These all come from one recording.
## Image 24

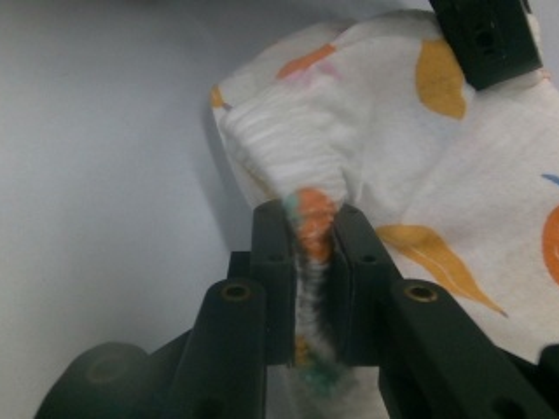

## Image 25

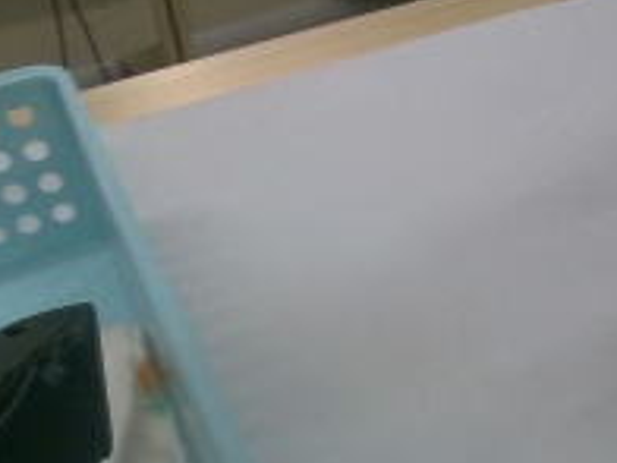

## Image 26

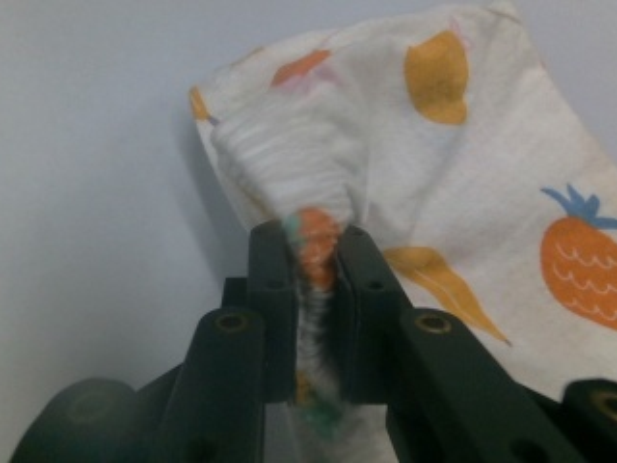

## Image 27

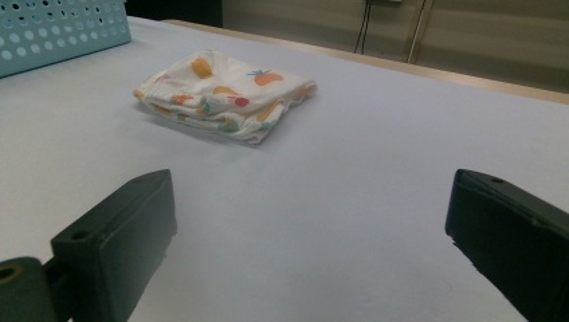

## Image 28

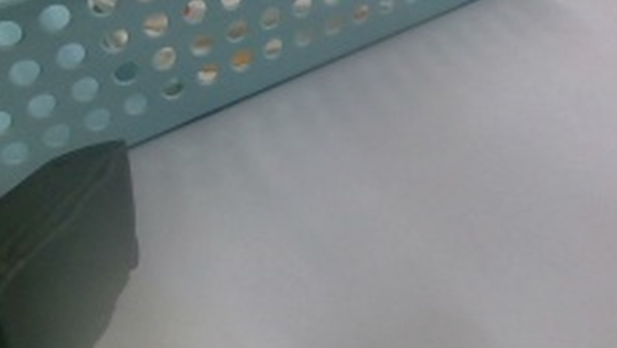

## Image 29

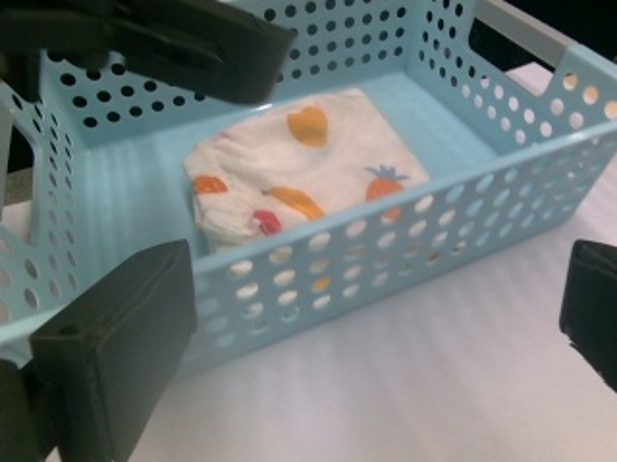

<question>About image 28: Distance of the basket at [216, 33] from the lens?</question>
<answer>About 219 mm</answer>
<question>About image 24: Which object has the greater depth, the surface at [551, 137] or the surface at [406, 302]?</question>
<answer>The surface at [551, 137]</answer>
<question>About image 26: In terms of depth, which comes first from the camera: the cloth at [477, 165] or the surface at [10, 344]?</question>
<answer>The surface at [10, 344]</answer>
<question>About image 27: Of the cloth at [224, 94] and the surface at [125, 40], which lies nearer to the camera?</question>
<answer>The cloth at [224, 94]</answer>
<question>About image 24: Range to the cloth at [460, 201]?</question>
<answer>About 115 mm</answer>
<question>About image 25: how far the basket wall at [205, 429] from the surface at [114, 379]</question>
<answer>About 100 mm</answer>
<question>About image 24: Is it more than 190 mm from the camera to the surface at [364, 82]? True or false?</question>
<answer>False</answer>
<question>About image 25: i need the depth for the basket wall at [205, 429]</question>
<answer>About 142 mm</answer>
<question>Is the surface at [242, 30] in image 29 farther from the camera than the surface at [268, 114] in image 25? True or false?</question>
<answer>False</answer>
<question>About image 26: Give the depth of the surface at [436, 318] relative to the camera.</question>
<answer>About 71 mm</answer>
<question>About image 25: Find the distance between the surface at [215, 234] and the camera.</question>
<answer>About 322 mm</answer>
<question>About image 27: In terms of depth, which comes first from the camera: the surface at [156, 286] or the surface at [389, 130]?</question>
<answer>The surface at [156, 286]</answer>
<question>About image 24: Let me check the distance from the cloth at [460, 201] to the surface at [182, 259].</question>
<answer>About 86 mm</answer>
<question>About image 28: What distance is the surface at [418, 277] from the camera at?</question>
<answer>About 196 mm</answer>
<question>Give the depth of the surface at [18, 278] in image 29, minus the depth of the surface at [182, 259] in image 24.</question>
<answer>50 mm</answer>
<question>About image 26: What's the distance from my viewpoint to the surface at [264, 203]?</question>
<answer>About 95 mm</answer>
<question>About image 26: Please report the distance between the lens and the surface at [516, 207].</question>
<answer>About 124 mm</answer>
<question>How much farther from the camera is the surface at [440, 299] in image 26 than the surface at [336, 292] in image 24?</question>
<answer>23 mm</answer>
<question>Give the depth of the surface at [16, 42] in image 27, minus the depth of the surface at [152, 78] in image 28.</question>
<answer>116 mm</answer>
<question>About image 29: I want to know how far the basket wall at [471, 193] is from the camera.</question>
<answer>About 171 mm</answer>
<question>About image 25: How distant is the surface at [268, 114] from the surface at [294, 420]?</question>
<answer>About 212 mm</answer>
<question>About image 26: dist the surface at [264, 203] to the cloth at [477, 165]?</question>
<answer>About 70 mm</answer>
